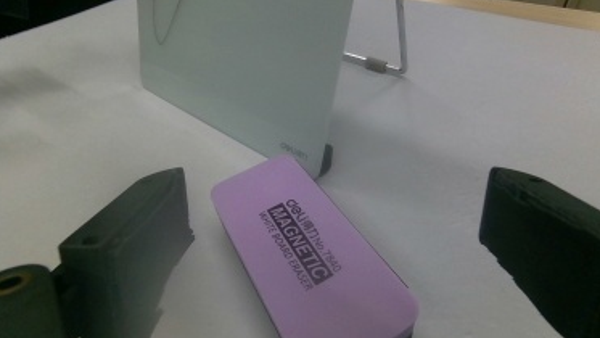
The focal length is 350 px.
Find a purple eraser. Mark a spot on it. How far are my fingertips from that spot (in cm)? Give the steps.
Where the fingertips would meet: pixel (330, 187), depth ≈ 11.2 cm
Purple eraser: pixel (338, 300), depth ≈ 13.4 cm
Forward = object depth - fingertip depth = 13.4 - 11.2 = 2.2 cm
Right of the fingertips ≈ 0.5 cm
Down from the fingertips ≈ 4.5 cm
Total distance = √(forward² + right² + down²) = √(2.2² + 0.5² + 4.5²) = 5.0 cm
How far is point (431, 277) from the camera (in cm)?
16.5
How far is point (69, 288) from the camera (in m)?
0.061
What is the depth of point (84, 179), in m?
0.240
